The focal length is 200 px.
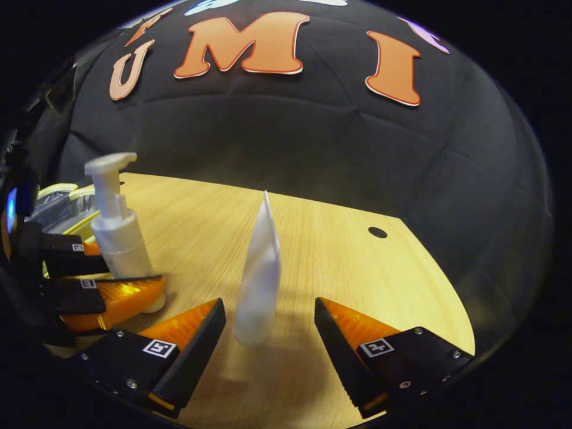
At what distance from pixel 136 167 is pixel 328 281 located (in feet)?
2.48

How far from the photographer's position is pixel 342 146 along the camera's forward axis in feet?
1.47

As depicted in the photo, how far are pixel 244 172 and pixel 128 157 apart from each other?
17.23 inches

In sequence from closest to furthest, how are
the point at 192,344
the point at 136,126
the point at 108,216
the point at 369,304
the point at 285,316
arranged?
the point at 192,344
the point at 108,216
the point at 285,316
the point at 369,304
the point at 136,126

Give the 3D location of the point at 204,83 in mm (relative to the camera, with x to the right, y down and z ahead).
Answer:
(-203, -401, 361)

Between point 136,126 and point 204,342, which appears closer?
point 204,342

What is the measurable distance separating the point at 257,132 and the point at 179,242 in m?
0.35

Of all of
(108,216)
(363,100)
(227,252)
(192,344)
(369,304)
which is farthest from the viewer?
(363,100)

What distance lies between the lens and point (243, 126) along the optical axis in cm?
44.1

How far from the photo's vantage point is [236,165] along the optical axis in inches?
20.51

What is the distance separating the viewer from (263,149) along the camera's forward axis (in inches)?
18.94

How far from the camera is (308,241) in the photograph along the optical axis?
0.37m

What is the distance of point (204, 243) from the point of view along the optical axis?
0.31m

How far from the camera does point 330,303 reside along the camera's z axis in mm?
134

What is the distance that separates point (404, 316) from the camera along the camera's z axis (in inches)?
8.56

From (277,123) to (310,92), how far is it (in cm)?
12.6

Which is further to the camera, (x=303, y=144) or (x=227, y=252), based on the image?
(x=303, y=144)

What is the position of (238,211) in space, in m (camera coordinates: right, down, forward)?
(-0.110, -0.007, 0.434)

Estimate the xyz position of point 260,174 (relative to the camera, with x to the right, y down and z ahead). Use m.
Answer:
(-0.070, -0.129, 0.530)

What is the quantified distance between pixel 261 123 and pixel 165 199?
1.086 ft

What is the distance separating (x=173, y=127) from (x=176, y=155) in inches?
4.20

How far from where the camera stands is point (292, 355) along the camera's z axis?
15.6 centimetres

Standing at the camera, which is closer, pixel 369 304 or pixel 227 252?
pixel 369 304
